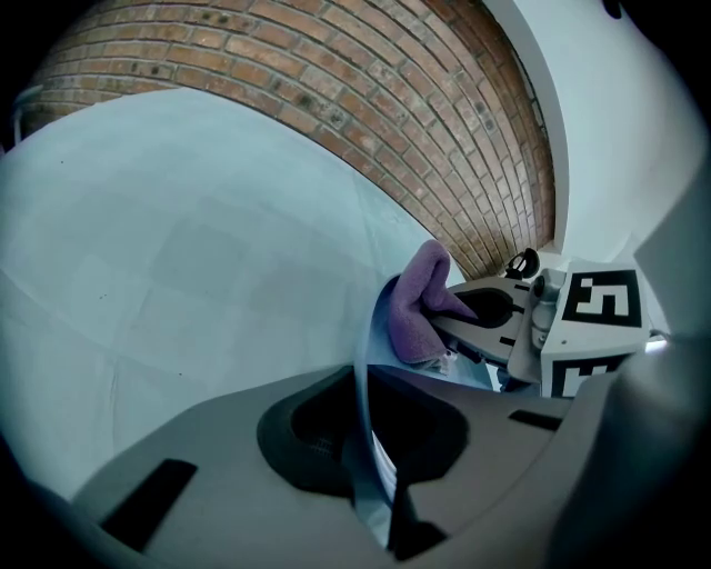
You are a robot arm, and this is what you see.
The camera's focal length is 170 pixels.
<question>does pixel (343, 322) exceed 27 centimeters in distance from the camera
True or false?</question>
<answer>False</answer>
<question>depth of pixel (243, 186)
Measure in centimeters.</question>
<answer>14.4</answer>
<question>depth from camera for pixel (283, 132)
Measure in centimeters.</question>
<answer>29.5</answer>
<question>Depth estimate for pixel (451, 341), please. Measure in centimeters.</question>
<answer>14.3</answer>
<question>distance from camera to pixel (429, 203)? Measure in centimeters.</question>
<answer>57.3</answer>
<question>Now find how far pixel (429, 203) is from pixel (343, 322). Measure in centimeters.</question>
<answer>61.7</answer>
